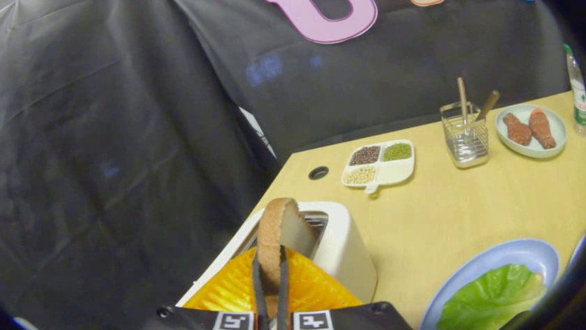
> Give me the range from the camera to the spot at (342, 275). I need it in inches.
Approx. 6.3 in
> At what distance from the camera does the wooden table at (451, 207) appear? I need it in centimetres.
Approx. 31.4 cm
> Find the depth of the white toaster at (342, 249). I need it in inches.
Approx. 6.5 in
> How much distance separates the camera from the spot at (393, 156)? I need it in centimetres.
Approx. 50.7 cm
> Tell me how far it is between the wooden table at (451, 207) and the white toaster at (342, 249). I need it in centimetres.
Approx. 27.3 cm
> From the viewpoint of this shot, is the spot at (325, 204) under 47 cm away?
Yes
